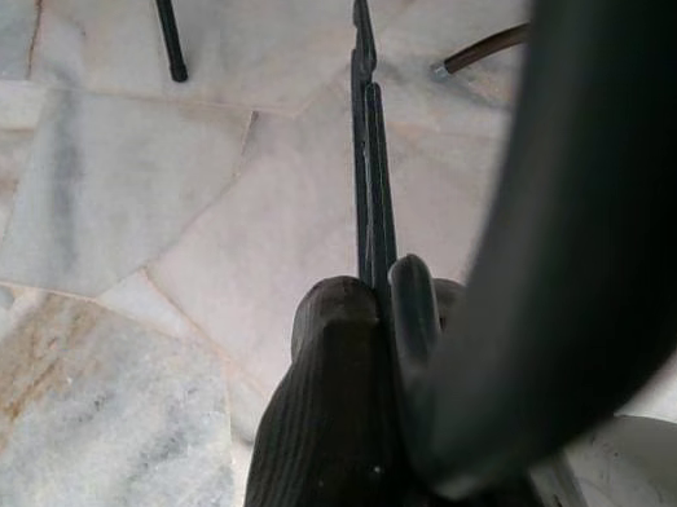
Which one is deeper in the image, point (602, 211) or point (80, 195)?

point (80, 195)

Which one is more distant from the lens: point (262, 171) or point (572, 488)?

point (262, 171)

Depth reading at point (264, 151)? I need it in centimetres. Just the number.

73.6

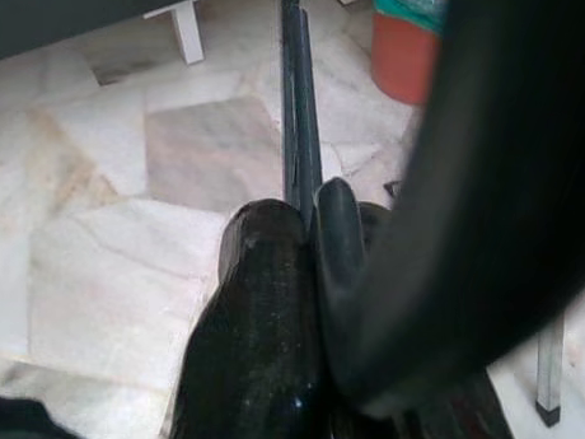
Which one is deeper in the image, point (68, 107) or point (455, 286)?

point (68, 107)

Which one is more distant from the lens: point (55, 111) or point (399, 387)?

point (55, 111)

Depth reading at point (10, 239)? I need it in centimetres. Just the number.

87.2

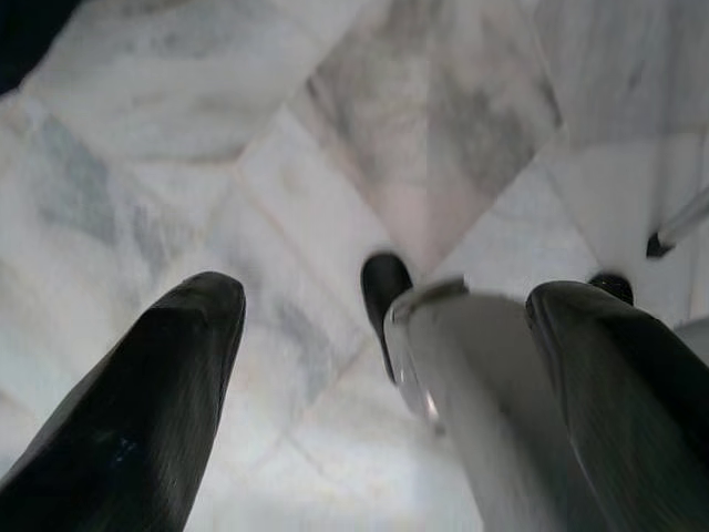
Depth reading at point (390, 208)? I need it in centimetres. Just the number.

62.9

